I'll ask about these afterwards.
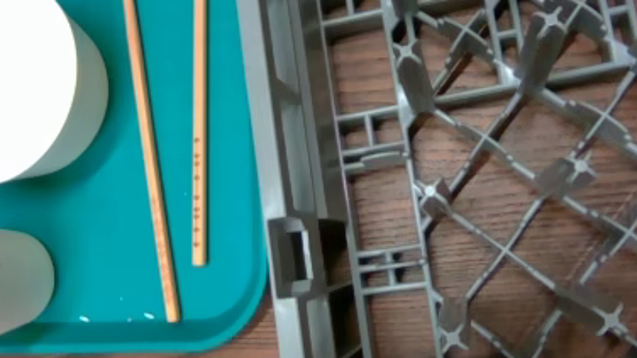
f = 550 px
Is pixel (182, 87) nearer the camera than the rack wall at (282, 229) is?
no

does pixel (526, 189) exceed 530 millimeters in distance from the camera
no

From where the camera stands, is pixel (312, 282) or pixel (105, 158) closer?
Checking pixel (312, 282) against pixel (105, 158), the one with less depth is pixel (312, 282).

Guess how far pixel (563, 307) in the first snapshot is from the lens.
The estimated depth of pixel (563, 307) in the first snapshot from the camera is 242 millimeters.

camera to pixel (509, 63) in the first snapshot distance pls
The picture puts pixel (509, 63) in the first snapshot at a depth of 279 millimeters.

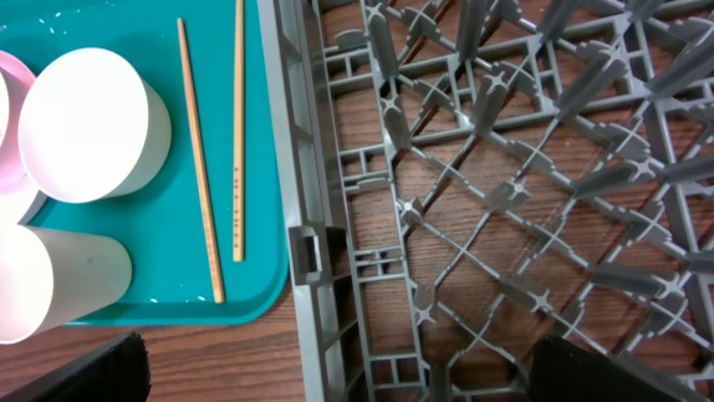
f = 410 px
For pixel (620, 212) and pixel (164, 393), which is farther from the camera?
Seen from the camera, of pixel (620, 212) and pixel (164, 393) the further one is pixel (164, 393).

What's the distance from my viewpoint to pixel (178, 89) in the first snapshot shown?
Along the camera's viewing axis, pixel (178, 89) in the first snapshot shown is 334 millimeters out.

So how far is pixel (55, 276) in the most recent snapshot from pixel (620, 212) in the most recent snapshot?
Between pixel (55, 276) in the most recent snapshot and pixel (620, 212) in the most recent snapshot, the distance is 356 millimeters.

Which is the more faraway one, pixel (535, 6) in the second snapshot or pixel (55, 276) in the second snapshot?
Given pixel (535, 6) in the second snapshot and pixel (55, 276) in the second snapshot, the farther one from the lens is pixel (535, 6) in the second snapshot.

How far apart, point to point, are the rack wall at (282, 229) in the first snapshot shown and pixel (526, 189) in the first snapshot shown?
The segment joining the rack wall at (282, 229) in the first snapshot shown and pixel (526, 189) in the first snapshot shown has a length of 139 millimeters.

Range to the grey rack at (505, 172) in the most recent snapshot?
The grey rack at (505, 172) in the most recent snapshot sits 282 millimeters from the camera.

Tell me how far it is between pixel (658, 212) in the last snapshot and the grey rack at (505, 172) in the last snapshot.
The real-world distance between pixel (658, 212) in the last snapshot and the grey rack at (505, 172) in the last snapshot is approximately 90 millimeters.

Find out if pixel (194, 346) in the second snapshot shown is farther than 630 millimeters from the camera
no

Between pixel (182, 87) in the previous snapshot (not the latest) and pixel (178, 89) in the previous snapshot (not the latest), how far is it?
As the crow flies, pixel (178, 89) in the previous snapshot (not the latest) to pixel (182, 87) in the previous snapshot (not the latest) is 2 millimeters.

